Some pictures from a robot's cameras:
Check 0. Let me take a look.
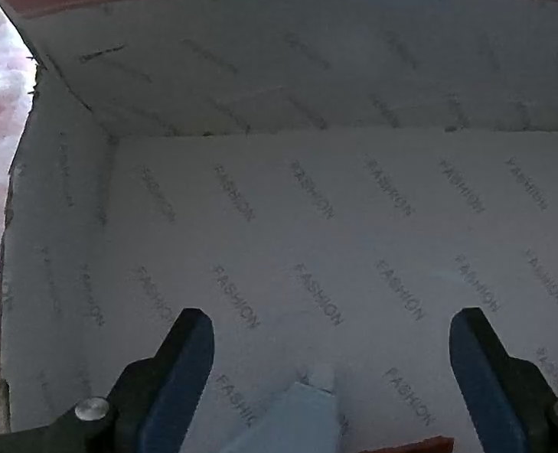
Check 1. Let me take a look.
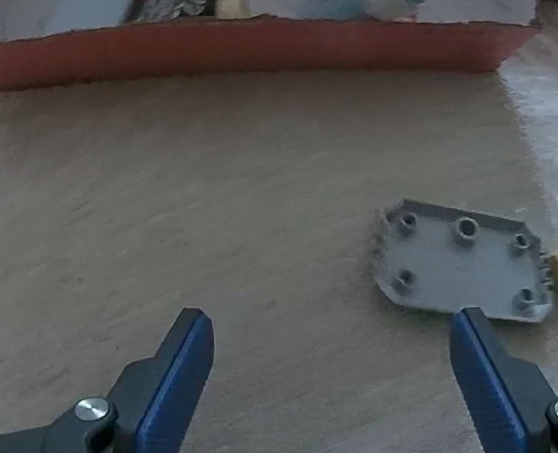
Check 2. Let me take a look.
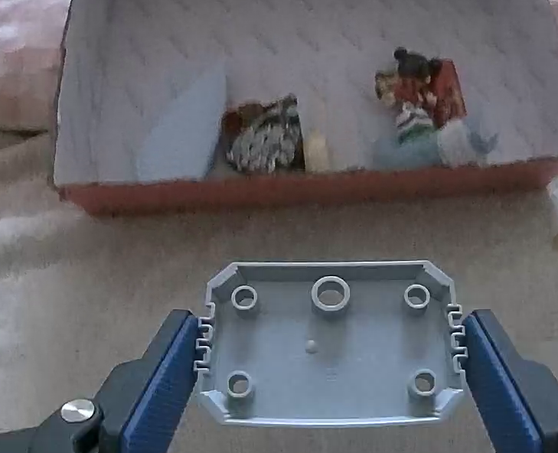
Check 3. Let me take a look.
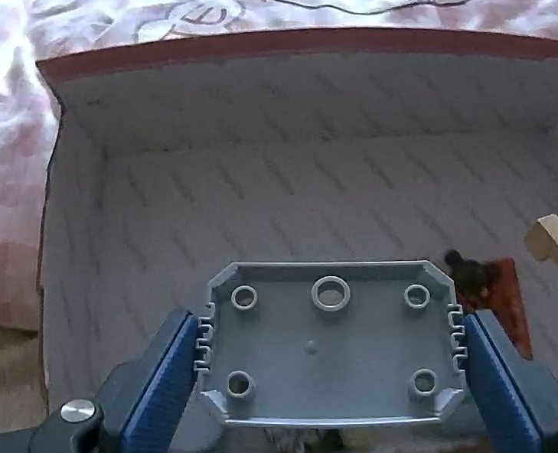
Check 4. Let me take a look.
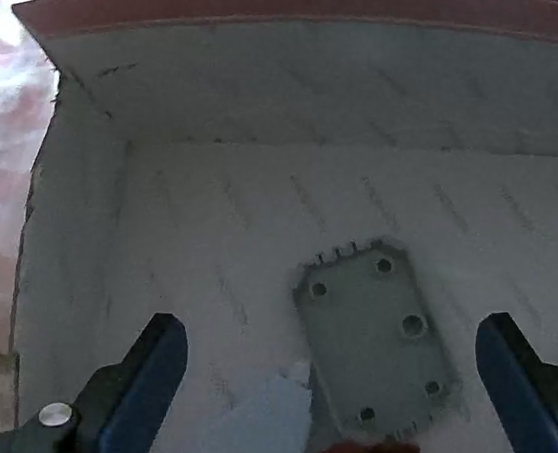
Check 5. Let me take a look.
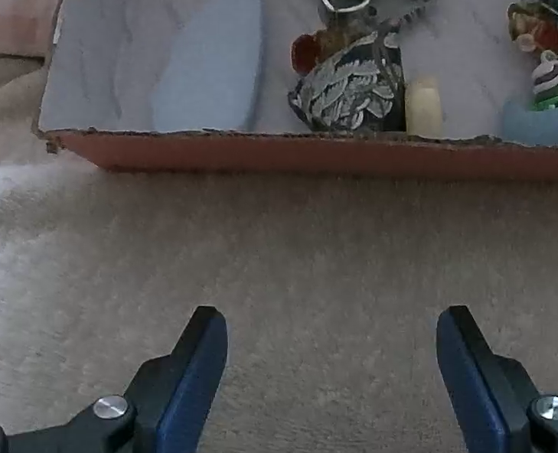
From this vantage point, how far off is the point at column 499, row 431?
7.0 cm
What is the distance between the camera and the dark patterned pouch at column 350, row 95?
13.7 cm
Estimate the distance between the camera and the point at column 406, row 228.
15.6 cm
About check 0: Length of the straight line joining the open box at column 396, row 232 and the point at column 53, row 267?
11.0 cm
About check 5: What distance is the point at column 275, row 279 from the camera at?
15.1 cm
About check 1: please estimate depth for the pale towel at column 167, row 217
17.0 cm
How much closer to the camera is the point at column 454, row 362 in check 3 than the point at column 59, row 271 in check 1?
4.7 cm
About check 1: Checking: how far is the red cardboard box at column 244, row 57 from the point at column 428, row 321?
13.5 cm
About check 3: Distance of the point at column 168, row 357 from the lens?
10.0 cm
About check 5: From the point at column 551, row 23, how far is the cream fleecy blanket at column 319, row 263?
13.4 cm
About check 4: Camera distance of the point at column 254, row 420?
14.8 cm
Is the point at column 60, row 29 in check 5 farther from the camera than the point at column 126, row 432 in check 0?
Yes
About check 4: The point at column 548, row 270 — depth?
15.7 cm
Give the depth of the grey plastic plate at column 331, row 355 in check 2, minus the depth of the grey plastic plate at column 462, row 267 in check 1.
-4.1 cm
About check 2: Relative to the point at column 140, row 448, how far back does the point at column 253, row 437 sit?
9.5 cm
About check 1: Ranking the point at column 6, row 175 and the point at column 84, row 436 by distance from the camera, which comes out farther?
The point at column 6, row 175
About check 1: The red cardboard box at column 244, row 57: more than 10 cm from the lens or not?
Yes
